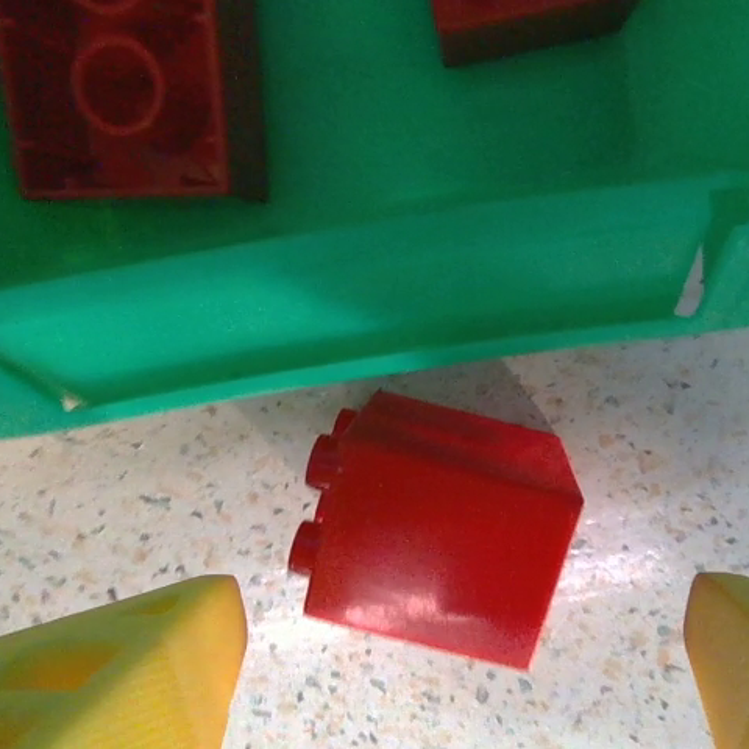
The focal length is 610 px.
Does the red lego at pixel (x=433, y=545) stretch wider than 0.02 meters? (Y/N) Y
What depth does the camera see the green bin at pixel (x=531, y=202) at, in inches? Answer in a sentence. Measured from the camera, the green bin at pixel (x=531, y=202) is 2.7 inches away.
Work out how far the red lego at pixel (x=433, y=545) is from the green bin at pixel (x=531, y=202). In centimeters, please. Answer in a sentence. The distance separating the red lego at pixel (x=433, y=545) and the green bin at pixel (x=531, y=202) is roughly 5.4 centimeters.
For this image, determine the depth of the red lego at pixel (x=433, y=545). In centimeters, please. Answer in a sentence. The camera is separated from the red lego at pixel (x=433, y=545) by 9.5 centimeters.
